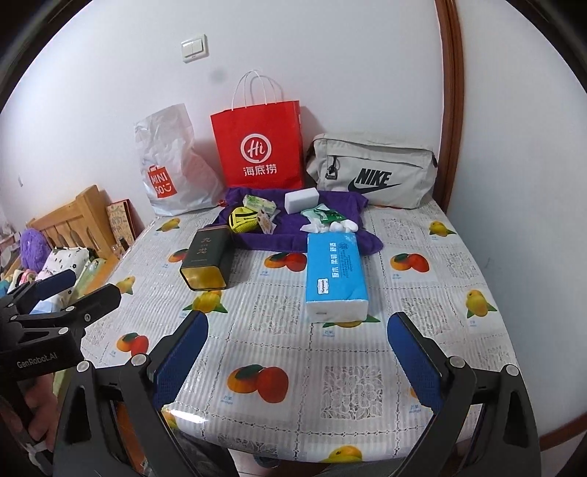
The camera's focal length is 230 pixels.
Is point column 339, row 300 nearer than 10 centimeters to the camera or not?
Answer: No.
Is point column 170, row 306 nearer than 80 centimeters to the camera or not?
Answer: Yes.
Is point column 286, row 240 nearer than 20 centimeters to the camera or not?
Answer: No.
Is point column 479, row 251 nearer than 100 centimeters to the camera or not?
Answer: Yes.
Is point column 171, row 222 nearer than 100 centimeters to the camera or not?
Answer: Yes.
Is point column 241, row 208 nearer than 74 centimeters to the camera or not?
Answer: Yes.
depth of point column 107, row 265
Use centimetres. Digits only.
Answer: 78.9
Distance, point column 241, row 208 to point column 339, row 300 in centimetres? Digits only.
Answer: 36.6
